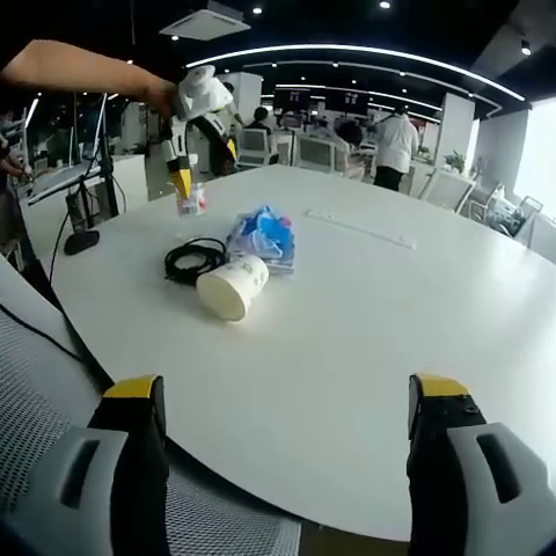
Input: I'd like to know the width of the cup located at [227, 289]. Answer in centimetres. A rough figure will do. Tell me briefly.
Output: The real width of the cup located at [227, 289] is roughly 6 cm.
Input: how long is the cup located at [227, 289] actually, not in the image
Answer in centimetres. A rough figure will do. Tell me briefly.
Output: The maximum extent of the cup located at [227, 289] is roughly 10 cm.
Input: What depth does the camera see the cup located at [227, 289] at? Answer in centimetres. A rough figure will do. Tell me briefly.
Output: The range from the camera to the cup located at [227, 289] is 29 cm.
